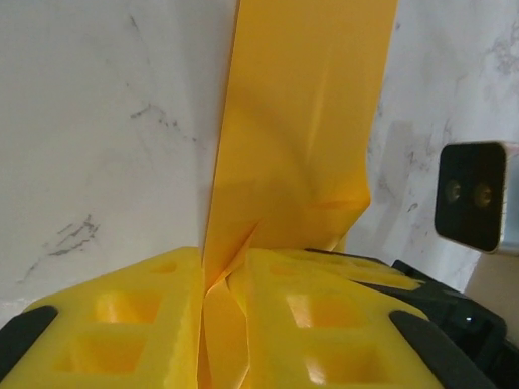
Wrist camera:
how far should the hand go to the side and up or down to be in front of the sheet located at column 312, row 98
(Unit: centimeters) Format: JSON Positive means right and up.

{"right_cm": 3.4, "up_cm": 1.3}

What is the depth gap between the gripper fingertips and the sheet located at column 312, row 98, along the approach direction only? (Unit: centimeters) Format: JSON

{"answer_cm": 7.5}

